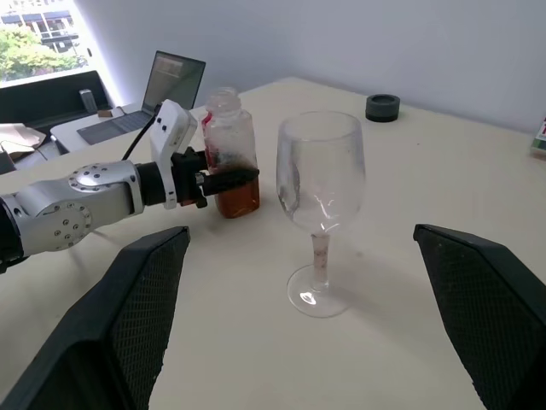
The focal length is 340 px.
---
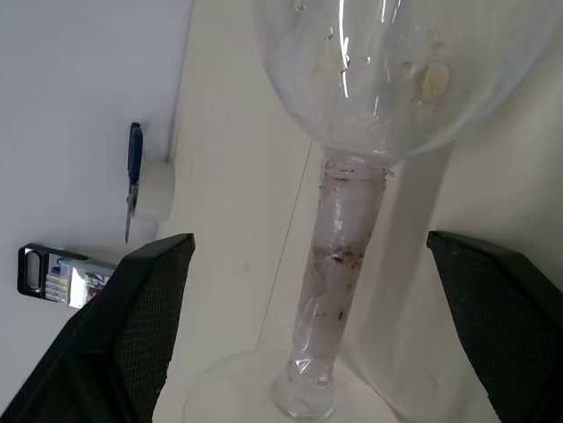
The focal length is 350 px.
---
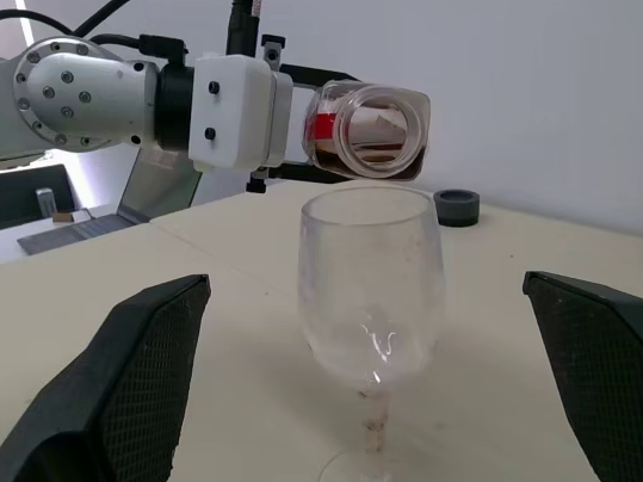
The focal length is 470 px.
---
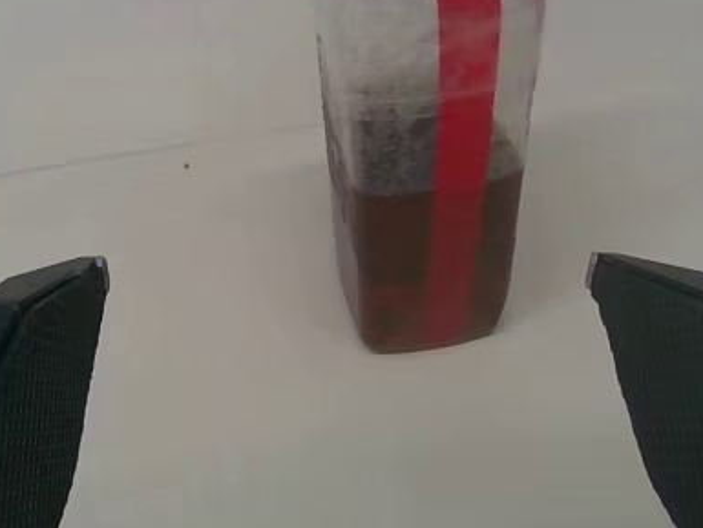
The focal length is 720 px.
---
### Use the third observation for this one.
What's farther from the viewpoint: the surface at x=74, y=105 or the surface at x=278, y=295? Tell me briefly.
It's the surface at x=278, y=295.

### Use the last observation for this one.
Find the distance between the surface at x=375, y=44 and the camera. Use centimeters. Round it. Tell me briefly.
Roughly 14 cm from the viewpoint.

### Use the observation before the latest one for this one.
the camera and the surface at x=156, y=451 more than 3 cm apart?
Yes.

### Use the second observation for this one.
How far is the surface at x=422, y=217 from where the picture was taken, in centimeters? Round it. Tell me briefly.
Maybe 11 cm.

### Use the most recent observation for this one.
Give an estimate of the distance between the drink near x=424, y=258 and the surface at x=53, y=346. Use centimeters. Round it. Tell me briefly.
Roughly 11 cm in a straight line.

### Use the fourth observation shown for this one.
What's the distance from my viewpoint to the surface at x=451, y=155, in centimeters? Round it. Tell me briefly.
Depth: 16 cm.

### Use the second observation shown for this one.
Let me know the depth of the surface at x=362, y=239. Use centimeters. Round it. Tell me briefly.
Around 9 cm.

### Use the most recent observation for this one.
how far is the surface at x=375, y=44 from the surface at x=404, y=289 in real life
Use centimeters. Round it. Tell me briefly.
It comes to 6 cm.

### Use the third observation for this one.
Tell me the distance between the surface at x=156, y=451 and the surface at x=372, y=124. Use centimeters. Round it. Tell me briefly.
About 16 cm apart.

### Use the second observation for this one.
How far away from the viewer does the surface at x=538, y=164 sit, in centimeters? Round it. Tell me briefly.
It's 8 cm away.

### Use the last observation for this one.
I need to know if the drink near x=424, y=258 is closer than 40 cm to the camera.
Yes.

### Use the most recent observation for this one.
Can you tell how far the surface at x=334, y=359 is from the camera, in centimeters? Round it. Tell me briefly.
Maybe 20 cm.

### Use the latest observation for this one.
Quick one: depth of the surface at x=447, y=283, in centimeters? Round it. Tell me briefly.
The camera is 18 cm from the surface at x=447, y=283.

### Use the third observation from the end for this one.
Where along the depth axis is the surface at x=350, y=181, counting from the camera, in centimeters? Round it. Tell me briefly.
The camera is 9 cm from the surface at x=350, y=181.

